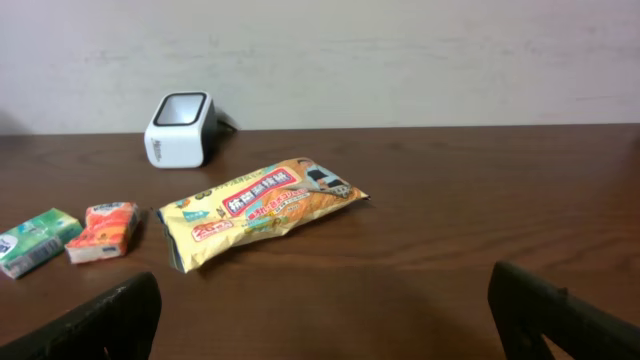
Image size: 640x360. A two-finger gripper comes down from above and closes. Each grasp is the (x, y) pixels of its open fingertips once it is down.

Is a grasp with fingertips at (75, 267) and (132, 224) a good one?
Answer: No

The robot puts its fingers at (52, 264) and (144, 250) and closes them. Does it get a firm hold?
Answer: Yes

